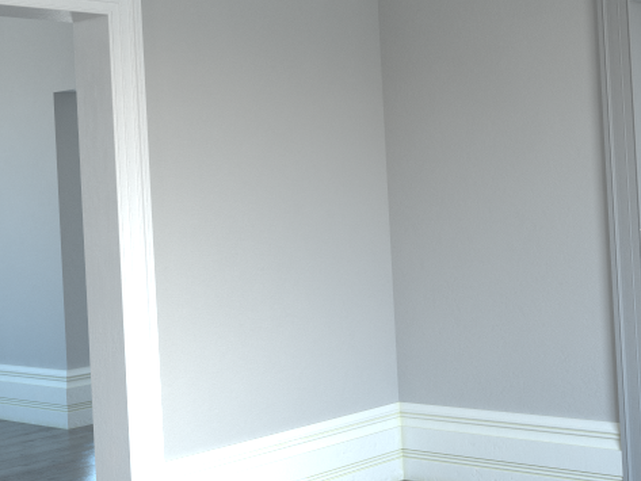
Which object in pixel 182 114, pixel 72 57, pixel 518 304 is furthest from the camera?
pixel 72 57

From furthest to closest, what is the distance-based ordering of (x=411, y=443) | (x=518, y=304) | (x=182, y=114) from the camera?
1. (x=411, y=443)
2. (x=518, y=304)
3. (x=182, y=114)

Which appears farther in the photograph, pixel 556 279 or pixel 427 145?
pixel 427 145

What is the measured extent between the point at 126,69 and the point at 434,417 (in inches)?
84.6

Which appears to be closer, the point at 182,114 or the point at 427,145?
the point at 182,114

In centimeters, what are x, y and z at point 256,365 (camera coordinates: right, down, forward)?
(-26, 52, 508)

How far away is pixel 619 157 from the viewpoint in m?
4.77

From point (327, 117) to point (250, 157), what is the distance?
51 centimetres

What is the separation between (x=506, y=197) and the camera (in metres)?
5.21

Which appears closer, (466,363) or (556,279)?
(556,279)

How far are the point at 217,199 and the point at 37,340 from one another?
330cm

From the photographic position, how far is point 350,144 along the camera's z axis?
5.50 m

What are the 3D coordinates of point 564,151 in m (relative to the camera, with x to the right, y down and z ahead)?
(1.02, -0.37, 4.98)

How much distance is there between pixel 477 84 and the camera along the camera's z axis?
5.27 metres

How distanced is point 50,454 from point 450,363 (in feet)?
8.35

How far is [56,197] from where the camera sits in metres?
7.59

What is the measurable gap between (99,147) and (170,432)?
114 cm

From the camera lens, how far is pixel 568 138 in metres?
4.96

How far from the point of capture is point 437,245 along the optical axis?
5.50m

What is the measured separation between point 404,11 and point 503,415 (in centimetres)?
190

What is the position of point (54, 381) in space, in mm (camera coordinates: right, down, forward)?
(-1643, 871, 7680)

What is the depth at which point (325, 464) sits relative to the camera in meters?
5.30

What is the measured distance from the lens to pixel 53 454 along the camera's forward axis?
6825 millimetres
